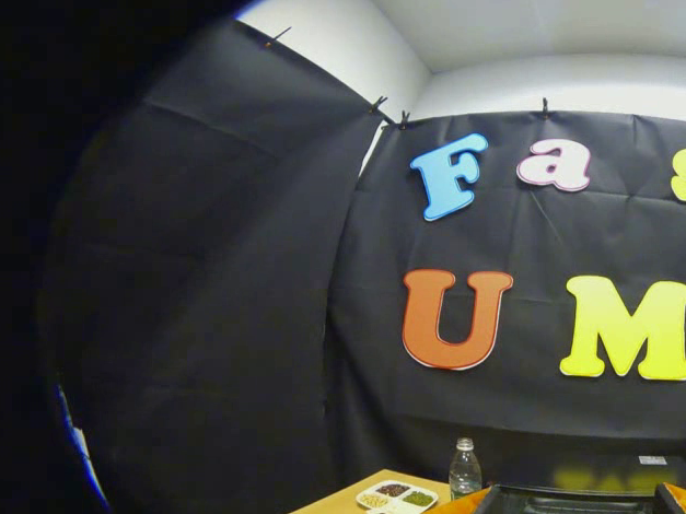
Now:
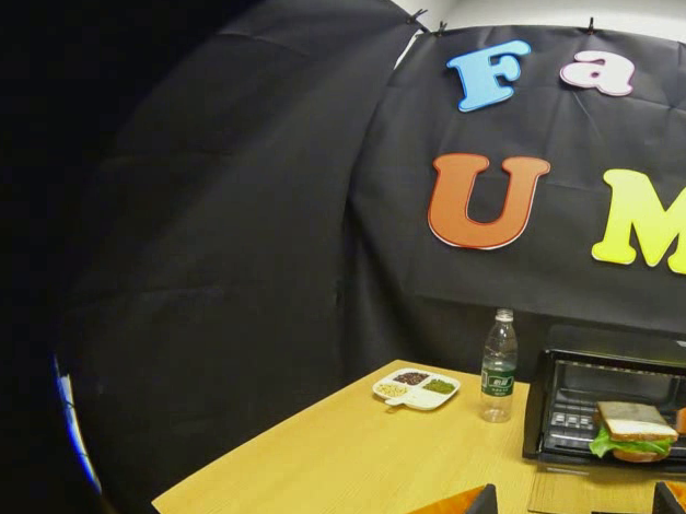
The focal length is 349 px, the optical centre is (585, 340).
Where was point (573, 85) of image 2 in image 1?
[531, 184]
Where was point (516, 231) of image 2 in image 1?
[486, 350]
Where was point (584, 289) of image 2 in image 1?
[556, 404]
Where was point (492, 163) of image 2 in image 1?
[458, 279]
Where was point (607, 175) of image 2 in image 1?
[570, 284]
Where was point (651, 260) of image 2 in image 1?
[621, 370]
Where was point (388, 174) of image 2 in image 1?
[364, 290]
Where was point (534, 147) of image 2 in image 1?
[497, 257]
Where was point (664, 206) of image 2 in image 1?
[630, 310]
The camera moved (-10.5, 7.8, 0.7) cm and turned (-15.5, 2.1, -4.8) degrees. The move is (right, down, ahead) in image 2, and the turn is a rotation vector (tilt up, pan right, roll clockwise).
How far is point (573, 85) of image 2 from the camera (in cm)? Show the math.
In image 1: (531, 184)
Lens distortion: too large to triangulate
Estimated depth ≈ 75.2 cm
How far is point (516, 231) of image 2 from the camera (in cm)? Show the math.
In image 1: (486, 350)
Lens distortion: too large to triangulate
Estimated depth ≈ 82.0 cm
